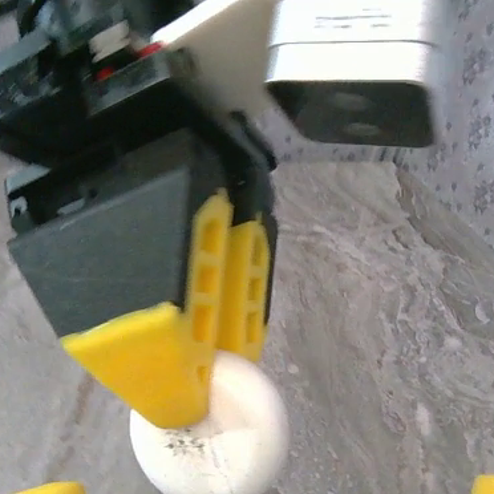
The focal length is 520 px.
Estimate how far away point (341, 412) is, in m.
0.414
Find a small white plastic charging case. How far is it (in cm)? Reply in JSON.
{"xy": [217, 464], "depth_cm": 14.6}
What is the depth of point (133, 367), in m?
0.133
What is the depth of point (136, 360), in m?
0.131
